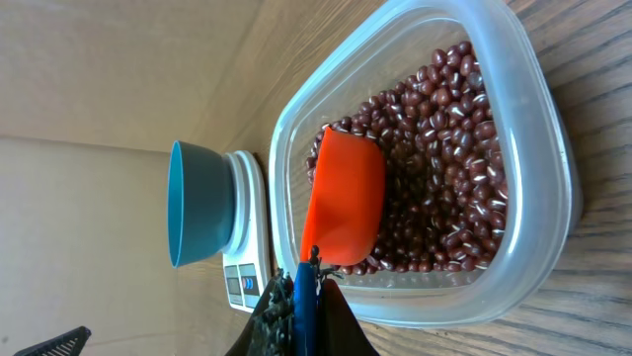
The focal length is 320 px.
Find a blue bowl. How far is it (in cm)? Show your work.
Position in the image: (200, 194)
Edges: (200, 146), (200, 259)
Apparent span = 259 − 146 = 113 px
Physical span ≈ 13.9 cm
Distance from the camera = focal length × physical span ÷ apparent span = 320 × 13.9 ÷ 113 = 39.4 cm
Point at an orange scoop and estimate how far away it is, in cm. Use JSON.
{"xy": [352, 223], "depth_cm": 13.2}
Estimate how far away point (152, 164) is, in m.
1.14
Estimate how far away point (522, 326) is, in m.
0.14
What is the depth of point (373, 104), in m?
0.17
